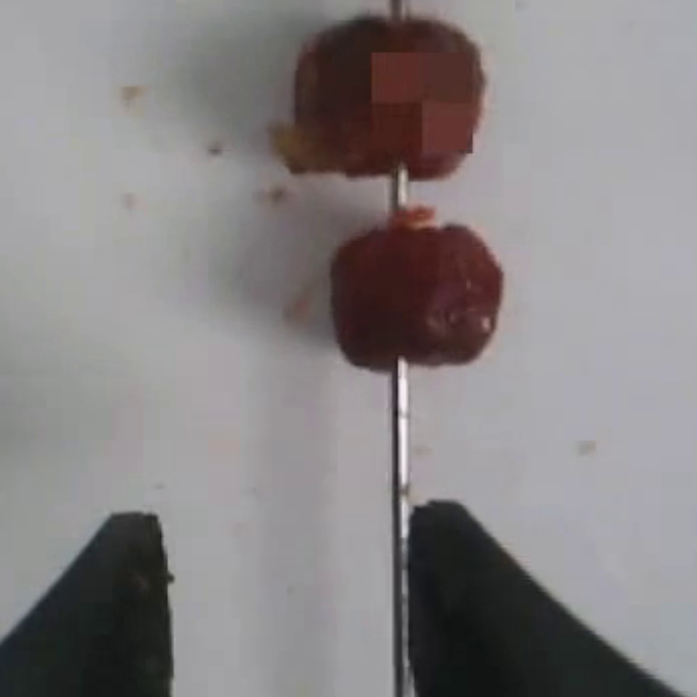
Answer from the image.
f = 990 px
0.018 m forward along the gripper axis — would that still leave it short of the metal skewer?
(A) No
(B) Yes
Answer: B
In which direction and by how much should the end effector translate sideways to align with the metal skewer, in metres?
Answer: 0.019 m right
